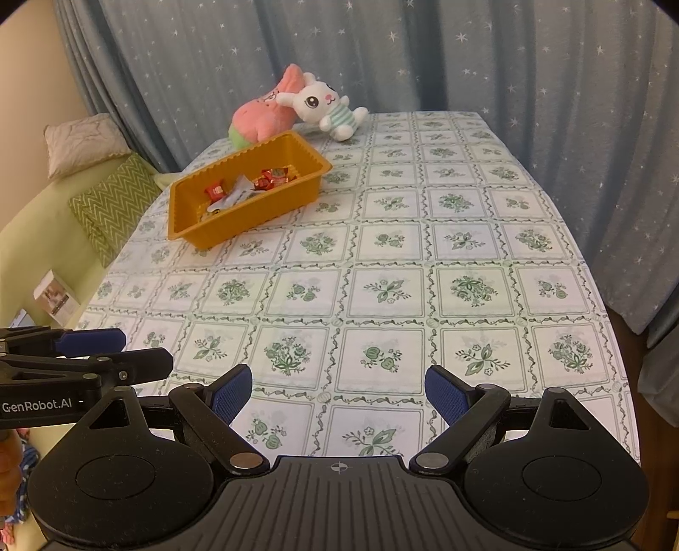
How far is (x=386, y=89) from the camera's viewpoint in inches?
28.84

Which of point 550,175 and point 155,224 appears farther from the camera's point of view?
point 550,175

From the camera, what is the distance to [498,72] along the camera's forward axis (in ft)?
2.014

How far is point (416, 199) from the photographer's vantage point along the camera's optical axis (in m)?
0.469

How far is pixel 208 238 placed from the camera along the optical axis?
465 millimetres

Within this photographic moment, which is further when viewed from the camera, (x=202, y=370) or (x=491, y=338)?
(x=202, y=370)

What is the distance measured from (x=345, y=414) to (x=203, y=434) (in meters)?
0.228

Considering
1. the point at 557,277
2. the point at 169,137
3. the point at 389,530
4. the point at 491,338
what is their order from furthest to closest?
the point at 169,137 → the point at 557,277 → the point at 491,338 → the point at 389,530

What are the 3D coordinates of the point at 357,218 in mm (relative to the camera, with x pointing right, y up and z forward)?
(28, 110, 462)

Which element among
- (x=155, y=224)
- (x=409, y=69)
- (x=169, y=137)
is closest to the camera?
(x=155, y=224)

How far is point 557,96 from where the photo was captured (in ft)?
1.893

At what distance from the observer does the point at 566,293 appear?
0.305 metres

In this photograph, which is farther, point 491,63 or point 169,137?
point 169,137

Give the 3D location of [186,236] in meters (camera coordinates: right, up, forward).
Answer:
(-0.229, 0.086, 0.437)

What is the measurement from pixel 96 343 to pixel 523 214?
530 mm

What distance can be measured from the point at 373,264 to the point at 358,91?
71.9 cm

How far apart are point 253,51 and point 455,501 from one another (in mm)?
1166

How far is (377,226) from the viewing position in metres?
0.443

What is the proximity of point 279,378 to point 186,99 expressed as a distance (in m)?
1.283

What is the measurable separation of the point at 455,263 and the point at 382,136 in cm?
42.5

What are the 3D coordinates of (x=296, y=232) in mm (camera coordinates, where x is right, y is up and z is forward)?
(-64, 91, 468)

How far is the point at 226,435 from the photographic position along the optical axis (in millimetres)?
65

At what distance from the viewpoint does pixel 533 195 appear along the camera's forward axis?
0.432m
